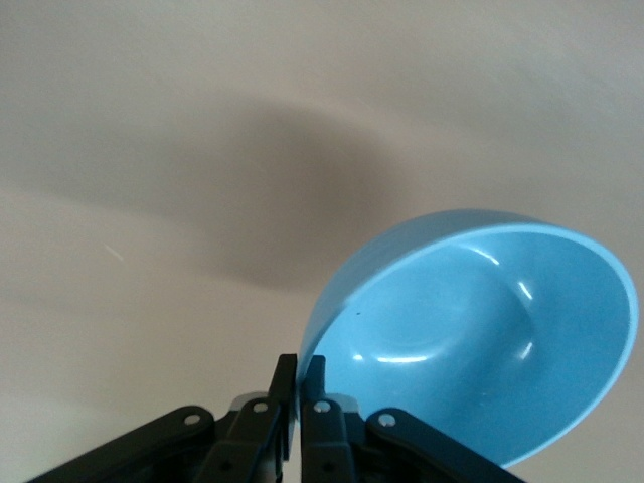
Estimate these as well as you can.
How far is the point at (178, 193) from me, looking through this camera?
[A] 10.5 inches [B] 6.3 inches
[A] 10.5 inches
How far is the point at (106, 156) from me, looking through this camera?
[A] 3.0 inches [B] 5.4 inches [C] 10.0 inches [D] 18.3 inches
[C] 10.0 inches
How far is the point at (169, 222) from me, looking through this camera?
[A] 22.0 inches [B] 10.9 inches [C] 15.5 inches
[B] 10.9 inches
